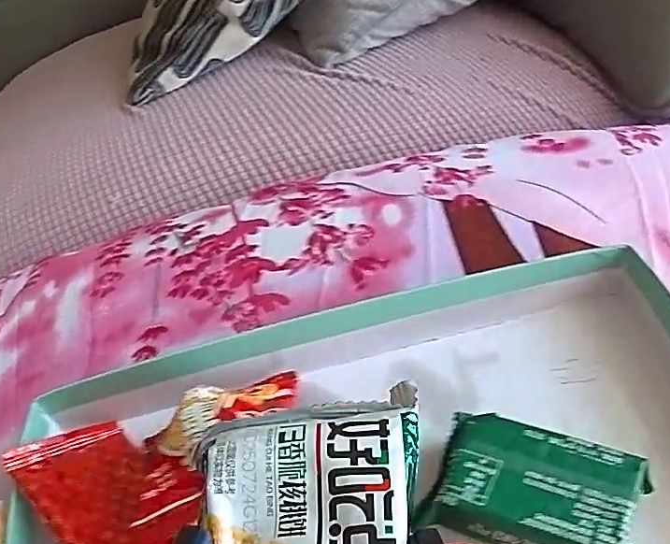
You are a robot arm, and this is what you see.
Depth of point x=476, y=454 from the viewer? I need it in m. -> I'd say 0.183 m.
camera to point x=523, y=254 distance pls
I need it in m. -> Roughly 0.284 m.
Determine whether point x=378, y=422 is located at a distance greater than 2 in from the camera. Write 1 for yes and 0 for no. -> 1
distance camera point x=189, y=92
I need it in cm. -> About 46.0 cm.
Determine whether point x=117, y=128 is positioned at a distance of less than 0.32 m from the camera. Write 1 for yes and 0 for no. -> 0
